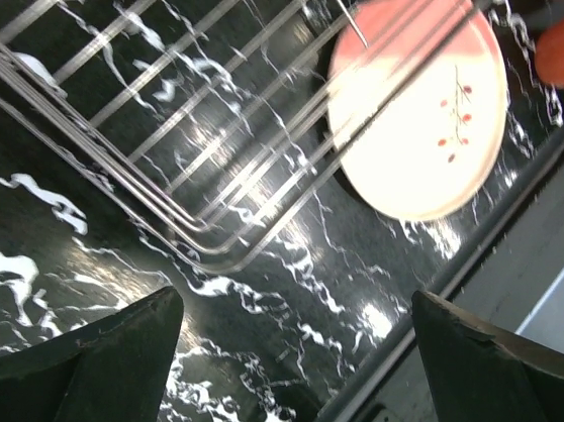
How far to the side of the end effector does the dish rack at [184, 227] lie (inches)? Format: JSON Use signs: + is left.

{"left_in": 3.6}

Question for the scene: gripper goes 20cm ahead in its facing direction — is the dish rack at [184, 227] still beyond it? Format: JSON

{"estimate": false}

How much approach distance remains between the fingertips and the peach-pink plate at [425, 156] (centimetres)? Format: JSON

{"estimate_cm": 22.9}

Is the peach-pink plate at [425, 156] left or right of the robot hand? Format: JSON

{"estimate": "right"}

